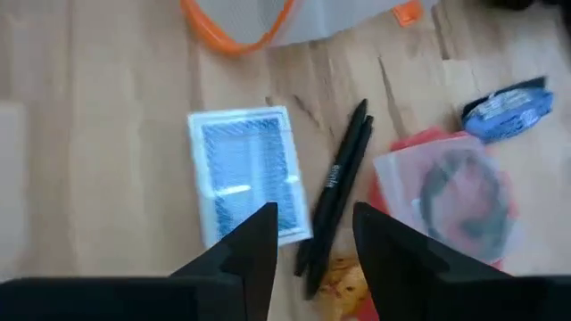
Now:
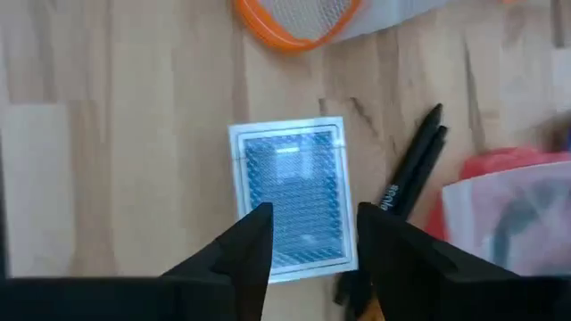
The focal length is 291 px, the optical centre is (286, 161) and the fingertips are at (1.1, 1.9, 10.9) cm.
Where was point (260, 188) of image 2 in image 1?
[218, 167]
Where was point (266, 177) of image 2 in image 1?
[222, 158]
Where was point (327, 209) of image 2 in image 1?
[280, 184]
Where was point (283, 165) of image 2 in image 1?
[238, 147]
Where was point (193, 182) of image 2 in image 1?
[154, 169]
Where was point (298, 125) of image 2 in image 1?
[249, 112]
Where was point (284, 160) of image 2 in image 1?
[238, 142]
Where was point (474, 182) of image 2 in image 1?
[398, 154]
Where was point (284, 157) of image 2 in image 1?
[238, 140]
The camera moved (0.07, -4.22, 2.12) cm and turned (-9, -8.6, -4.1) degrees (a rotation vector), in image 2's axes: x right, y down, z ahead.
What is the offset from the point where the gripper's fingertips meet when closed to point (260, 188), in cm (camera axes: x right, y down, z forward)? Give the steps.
In image 1: (218, 167)
Lens distortion: small
With the camera's turn undone = (218, 167) rotated by (9, 8.6, 4.1) degrees = (264, 118)
Shift in y = 118 - 188 = -70 px
Pixels from centre = 118 - 161 = -43 px
Depth = (focal length * move down - pixels from centre * move ahead) / shift = (291 * (-4.22) - (-43) * 2.12) / (-70) = (-1228.02 - (-91.16)) / (-70) = -1136.86 / (-70) = 16.2 cm
Right of the camera = (x - centre x) * depth / focal length = (260 - 286) * 16.2 / 291 = -1.4 cm
Down from the camera = (y - centre y) * depth / focal length = (188 - 161) * 16.2 / 291 = 1.5 cm
Offset = (right, down, depth) - fingertips = (-1.4, 1.5, 16.2) - (1.1, 1.9, 10.9) = (-2.5, -0.4, 5.3) cm
Would the fingertips close on that exact spot? no
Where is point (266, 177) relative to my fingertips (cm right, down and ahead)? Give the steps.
In image 1: (222, 158)
Lens distortion: small
With the camera's turn undone = (222, 158) rotated by (9, 8.6, 4.1) degrees = (268, 109)
Shift in y = 109 - 177 = -68 px
Pixels from centre = 109 - 161 = -52 px
Depth = (focal length * move down - pixels from centre * move ahead) / shift = (291 * (-4.22) - (-52) * 2.12) / (-68) = (-1228.02 - (-110.24)) / (-68) = -1117.78 / (-68) = 16.4 cm
Right of the camera = (x - centre x) * depth / focal length = (266 - 286) * 16.4 / 291 = -1.1 cm
Down from the camera = (y - centre y) * depth / focal length = (177 - 161) * 16.4 / 291 = 0.9 cm
Offset = (right, down, depth) - fingertips = (-1.1, 0.9, 16.4) - (1.1, 1.9, 10.9) = (-2.2, -1.0, 5.5) cm
Would the fingertips close on that exact spot? no
